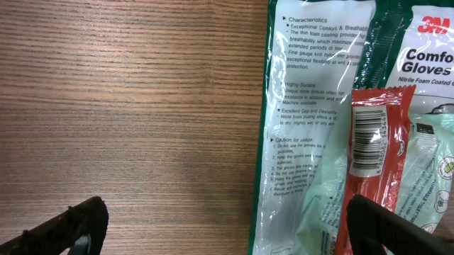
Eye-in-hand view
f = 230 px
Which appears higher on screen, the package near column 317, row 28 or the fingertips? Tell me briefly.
In the camera image, the package near column 317, row 28 appears higher than the fingertips.

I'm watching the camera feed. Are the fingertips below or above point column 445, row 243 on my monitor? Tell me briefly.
The fingertips appear above point column 445, row 243 in the photo.

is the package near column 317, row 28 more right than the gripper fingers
yes

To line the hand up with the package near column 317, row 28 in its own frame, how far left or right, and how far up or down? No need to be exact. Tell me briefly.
Shift 5 centimetres to the right and 7 centimetres up.

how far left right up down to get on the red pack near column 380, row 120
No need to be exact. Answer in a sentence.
In the plane normal to the approach direction, the tool must move to align with the red pack near column 380, row 120 by 7 centimetres to the right and 3 centimetres up.

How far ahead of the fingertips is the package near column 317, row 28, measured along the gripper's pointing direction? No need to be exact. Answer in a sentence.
In the pointing direction, the distance still to close between the jaws and the package near column 317, row 28 is 6 centimetres.

